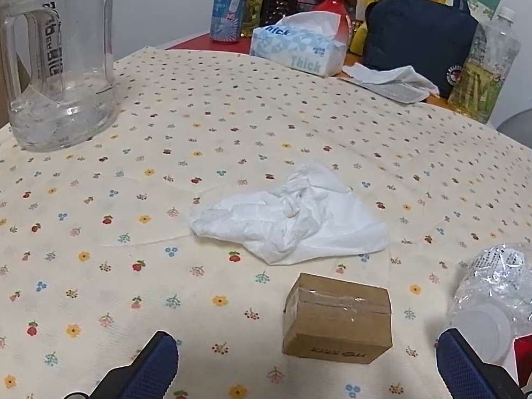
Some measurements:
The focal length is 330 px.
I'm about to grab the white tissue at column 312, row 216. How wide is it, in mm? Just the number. 49
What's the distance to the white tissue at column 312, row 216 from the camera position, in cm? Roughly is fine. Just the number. 20
